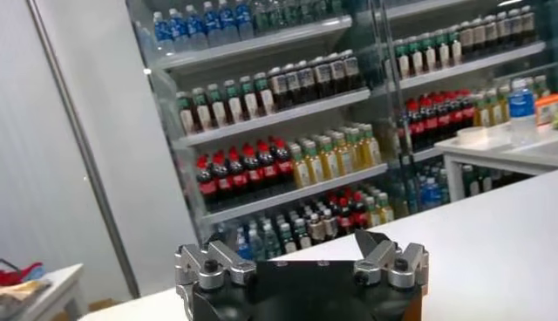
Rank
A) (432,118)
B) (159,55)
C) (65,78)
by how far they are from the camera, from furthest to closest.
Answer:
(65,78), (432,118), (159,55)

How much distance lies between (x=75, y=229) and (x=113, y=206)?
0.272 m

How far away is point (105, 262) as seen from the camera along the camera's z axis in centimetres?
178.9

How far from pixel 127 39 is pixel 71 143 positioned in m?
0.689

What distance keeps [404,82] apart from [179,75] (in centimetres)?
108.0

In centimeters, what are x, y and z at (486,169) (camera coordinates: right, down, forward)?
(103.9, 2.3, 143.2)

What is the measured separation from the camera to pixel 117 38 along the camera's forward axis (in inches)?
63.56

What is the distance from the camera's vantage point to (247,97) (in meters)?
1.256

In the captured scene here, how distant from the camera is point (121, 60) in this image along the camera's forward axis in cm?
163.4

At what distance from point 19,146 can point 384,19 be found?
2.045 metres

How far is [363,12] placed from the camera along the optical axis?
3.969ft

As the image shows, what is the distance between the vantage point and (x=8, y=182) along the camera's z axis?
1654 millimetres

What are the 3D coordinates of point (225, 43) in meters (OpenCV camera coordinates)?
(-0.238, -0.536, 1.263)

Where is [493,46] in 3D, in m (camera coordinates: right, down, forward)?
(1.073, -0.591, 1.424)

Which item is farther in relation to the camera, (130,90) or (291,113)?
(130,90)

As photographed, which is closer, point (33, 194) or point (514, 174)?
point (514, 174)

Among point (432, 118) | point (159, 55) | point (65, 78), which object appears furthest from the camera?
point (65, 78)

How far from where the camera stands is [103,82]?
1.641m

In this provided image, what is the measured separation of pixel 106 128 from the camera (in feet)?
5.511

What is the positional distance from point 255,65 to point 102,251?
1.466 meters

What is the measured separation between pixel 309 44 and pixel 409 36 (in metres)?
0.513

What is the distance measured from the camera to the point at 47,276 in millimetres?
864

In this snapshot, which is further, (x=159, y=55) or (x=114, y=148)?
(x=114, y=148)
